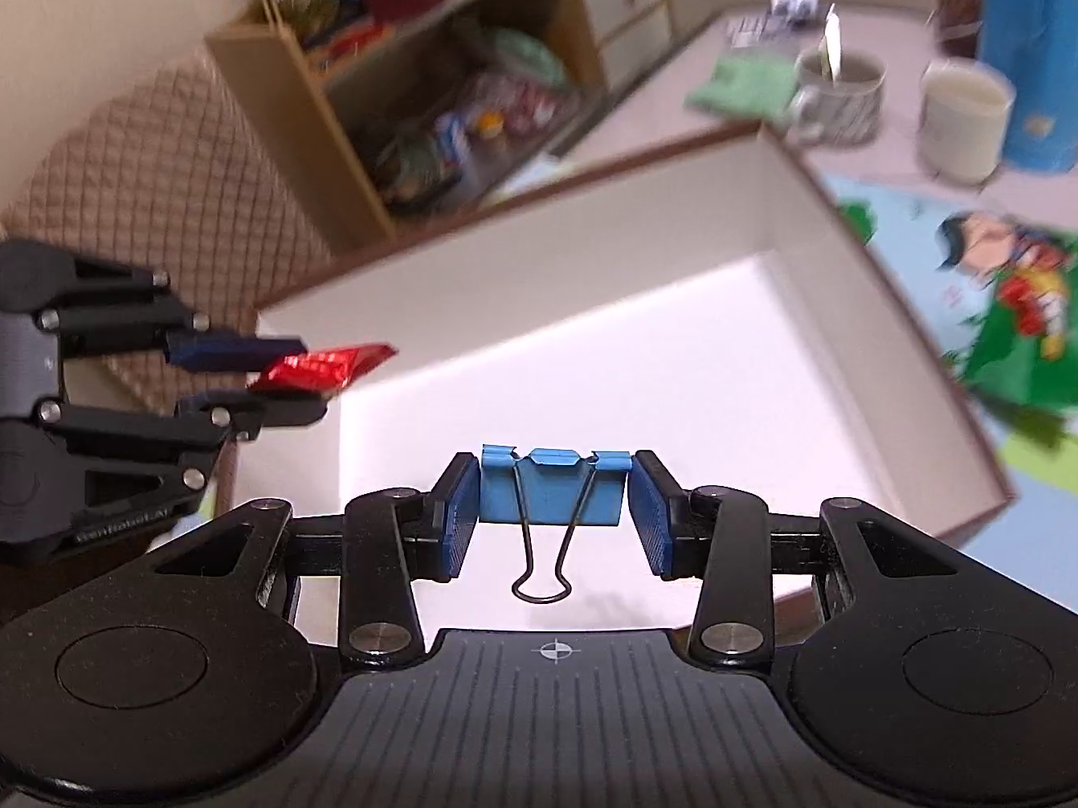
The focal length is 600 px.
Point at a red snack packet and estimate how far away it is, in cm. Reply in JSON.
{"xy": [320, 369], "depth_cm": 21.7}
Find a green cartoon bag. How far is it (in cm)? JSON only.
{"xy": [1031, 312], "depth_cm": 26.0}
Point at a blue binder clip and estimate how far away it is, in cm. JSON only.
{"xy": [553, 485], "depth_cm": 13.4}
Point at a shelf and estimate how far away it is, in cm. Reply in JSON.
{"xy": [397, 87], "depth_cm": 125.6}
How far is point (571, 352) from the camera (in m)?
0.397
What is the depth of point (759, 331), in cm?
36.7
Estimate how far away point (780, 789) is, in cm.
3.5
